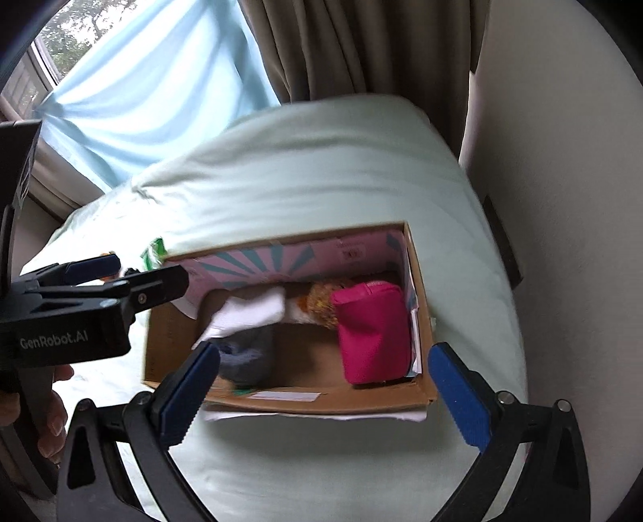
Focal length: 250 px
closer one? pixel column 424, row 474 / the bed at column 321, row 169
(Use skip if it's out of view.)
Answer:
pixel column 424, row 474
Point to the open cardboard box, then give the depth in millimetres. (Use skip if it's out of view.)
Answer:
column 168, row 321, 279 millimeters
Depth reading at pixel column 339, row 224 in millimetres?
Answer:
362 millimeters
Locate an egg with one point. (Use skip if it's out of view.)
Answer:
skip
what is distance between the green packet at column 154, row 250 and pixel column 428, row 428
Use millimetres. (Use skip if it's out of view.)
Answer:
532 millimeters
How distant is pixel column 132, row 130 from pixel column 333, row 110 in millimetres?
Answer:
900 millimeters
